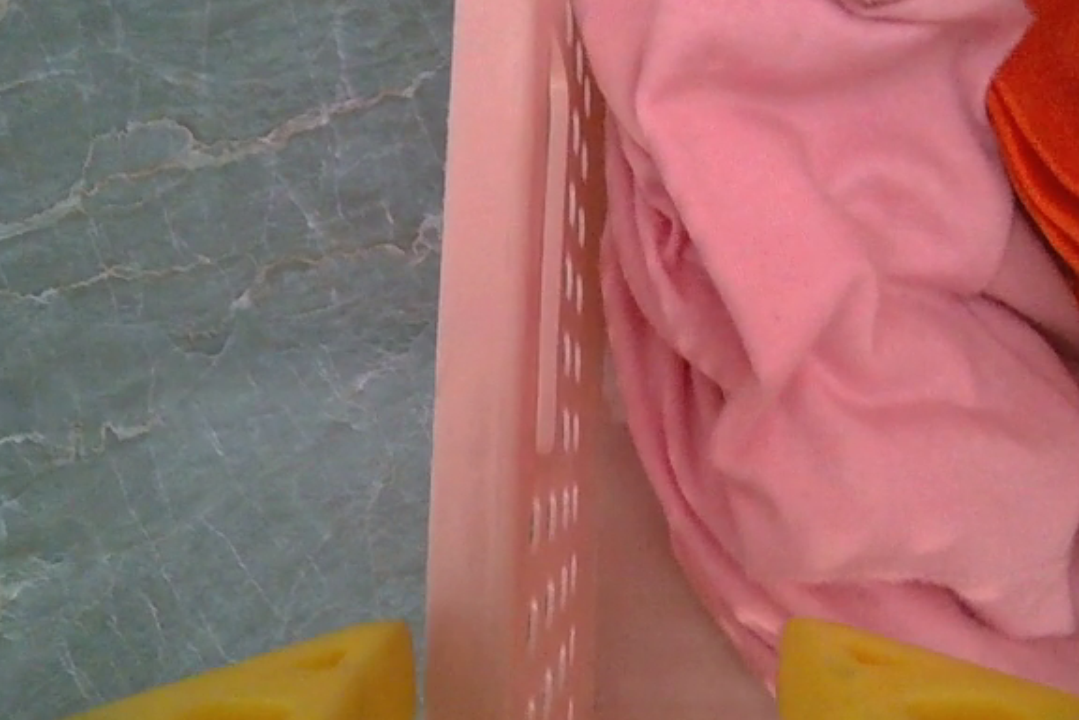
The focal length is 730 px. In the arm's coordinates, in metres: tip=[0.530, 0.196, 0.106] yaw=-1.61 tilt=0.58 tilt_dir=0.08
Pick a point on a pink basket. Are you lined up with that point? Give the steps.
Pink basket: at (591, 702)
Going straight down, the gripper lands at: (622, 564)
Offset right in the image ~ -0.008 m
Offset up in the image ~ -0.031 m
Image right, in the arm's axes = (cos(yaw), sin(yaw)) = (cos(-1.61), sin(-1.61)) = (-0.039, -0.999)
Image up, in the arm's axes = (-sin(yaw), cos(yaw)) = (0.999, -0.039)
Move = offset right * image right + offset up * image up = -0.008 * (-0.039, -0.999) + (-0.031) * (0.999, -0.039) = (-0.031, 0.009) m
Target = tip + move = (0.530, 0.196) + (-0.031, 0.009) = (0.499, 0.205) m
Length of the move = sqrt((-0.031)**2 + 0.009**2) = 0.032 m
Lined up (within 0.02 m)? 0.032 >= 0.02, so no
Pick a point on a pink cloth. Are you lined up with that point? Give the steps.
Pink cloth: at (877, 439)
Going straight down, the gripper lands at: (622, 564)
Offset right in the image ~ 0.046 m
Offset up in the image ~ 0.028 m
Image right, in the arm's axes = (cos(yaw), sin(yaw)) = (cos(-1.61), sin(-1.61)) = (-0.039, -0.999)
Image up, in the arm's axes = (-sin(yaw), cos(yaw)) = (0.999, -0.039)
Move = offset right * image right + offset up * image up = 0.046 * (-0.039, -0.999) + 0.028 * (0.999, -0.039) = (0.026, -0.047) m
Target = tip + move = (0.530, 0.196) + (0.026, -0.047) = (0.556, 0.149) m
Length of the move = sqrt(0.026**2 + (-0.047)**2) = 0.054 m
Lined up (within 0.02 m)? 0.054 >= 0.02, so no
